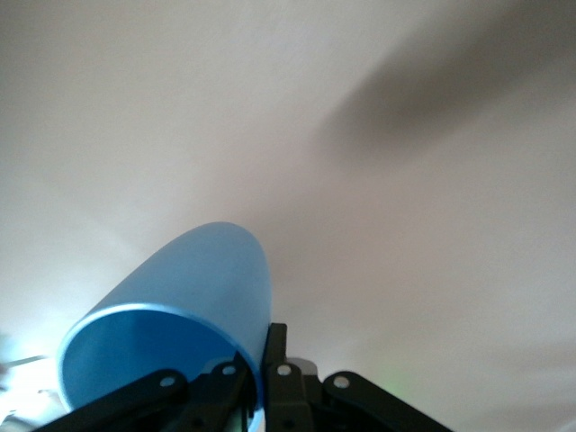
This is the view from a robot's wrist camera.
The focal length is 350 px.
The cup seen at [180, 306] sits 12.0 cm from the camera.
The segment joining the cup seen at [180, 306] and the spot at [486, 212] has a length of 33.7 cm.
Between the spot at [535, 158] and the spot at [236, 110], the one that comes first in depth is the spot at [535, 158].
The range from the camera to the spot at [169, 292] is 12.6 cm.
From the viewpoint of this photo, the spot at [313, 328] is 56.7 cm away.
